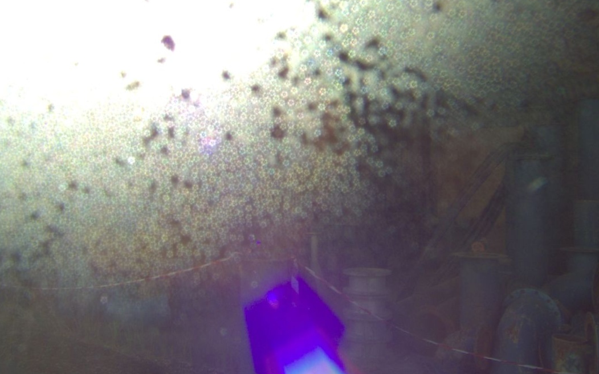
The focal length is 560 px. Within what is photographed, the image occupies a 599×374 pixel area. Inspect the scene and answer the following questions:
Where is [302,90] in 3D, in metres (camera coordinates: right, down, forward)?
(0.05, -2.78, 16.80)

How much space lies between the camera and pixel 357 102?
17.9 meters

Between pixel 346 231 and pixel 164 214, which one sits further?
pixel 164 214

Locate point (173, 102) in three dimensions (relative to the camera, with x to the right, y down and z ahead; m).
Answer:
(-4.36, -2.80, 18.90)

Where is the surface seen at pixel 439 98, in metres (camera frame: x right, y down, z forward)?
(4.03, -2.50, 16.97)

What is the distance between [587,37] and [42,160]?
11756mm

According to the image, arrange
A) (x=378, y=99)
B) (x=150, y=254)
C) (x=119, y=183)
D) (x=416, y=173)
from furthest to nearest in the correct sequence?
(x=416, y=173), (x=378, y=99), (x=150, y=254), (x=119, y=183)

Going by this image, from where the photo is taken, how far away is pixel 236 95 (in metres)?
15.7

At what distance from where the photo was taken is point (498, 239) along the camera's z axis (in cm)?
1119

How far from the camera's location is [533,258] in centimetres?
613

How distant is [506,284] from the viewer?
5392mm

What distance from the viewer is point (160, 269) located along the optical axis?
23.0 feet

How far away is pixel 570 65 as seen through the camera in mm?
13865

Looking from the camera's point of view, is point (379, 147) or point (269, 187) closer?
point (269, 187)

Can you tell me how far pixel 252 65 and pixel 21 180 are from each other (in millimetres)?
6513

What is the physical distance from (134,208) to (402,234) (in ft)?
30.6

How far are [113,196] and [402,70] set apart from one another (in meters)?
9.83

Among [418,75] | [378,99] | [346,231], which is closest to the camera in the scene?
[346,231]

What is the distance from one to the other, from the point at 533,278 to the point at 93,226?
473cm

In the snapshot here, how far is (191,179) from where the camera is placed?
1530 centimetres

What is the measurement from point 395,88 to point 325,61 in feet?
9.60

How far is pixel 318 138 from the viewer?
20.5 meters

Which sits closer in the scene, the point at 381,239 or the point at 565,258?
the point at 565,258
